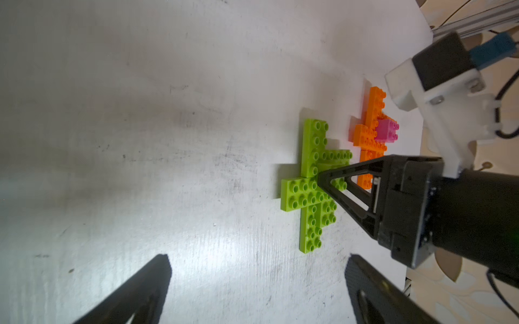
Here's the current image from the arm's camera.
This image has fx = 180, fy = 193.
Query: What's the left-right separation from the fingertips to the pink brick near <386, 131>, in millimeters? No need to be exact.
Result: Maybe 204 millimeters right.
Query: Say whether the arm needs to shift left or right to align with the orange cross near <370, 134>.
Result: Pretty sure it's right.
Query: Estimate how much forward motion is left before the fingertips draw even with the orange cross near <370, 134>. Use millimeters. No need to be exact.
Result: Estimated 211 millimeters.
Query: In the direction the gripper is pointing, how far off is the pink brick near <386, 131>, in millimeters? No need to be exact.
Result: 213 millimeters ahead.
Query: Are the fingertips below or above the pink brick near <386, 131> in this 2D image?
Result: The fingertips appear below the pink brick near <386, 131> in the 2D image.
